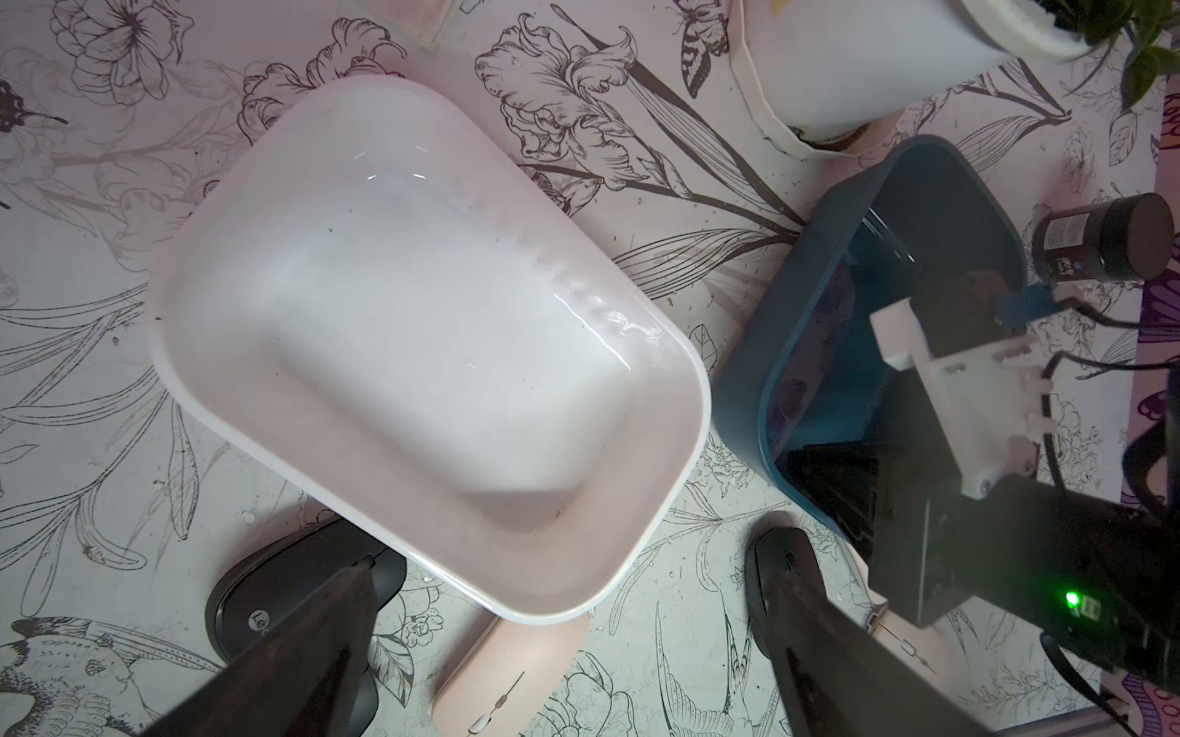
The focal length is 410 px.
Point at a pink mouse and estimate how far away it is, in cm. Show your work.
Position in the image: (511, 675)
Edge pixels: (473, 643), (546, 701)
Apparent size = √((546 − 473)² + (701 − 643)²) = 93 px
Real size ≈ 5.9 cm
Depth = focal length × real size ÷ apparent size = 410 × 5.9 ÷ 93 = 26.0 cm
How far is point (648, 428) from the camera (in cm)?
26.2
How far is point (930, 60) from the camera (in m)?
0.21
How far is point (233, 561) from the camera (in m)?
0.23
